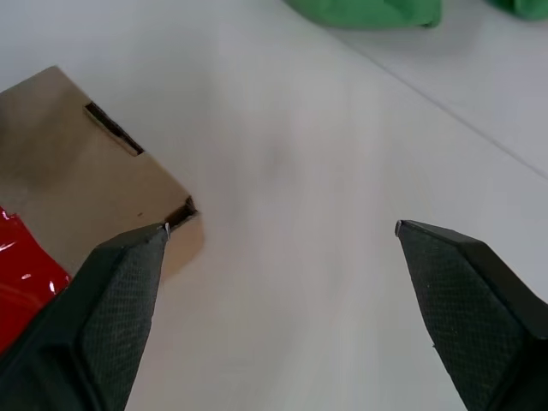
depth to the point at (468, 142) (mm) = 231
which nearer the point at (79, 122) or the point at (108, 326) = point at (108, 326)
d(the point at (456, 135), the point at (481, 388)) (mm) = 208
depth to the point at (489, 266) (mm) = 68
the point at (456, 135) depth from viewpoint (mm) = 233
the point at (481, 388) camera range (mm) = 65
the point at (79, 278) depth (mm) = 65
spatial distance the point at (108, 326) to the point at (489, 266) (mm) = 76
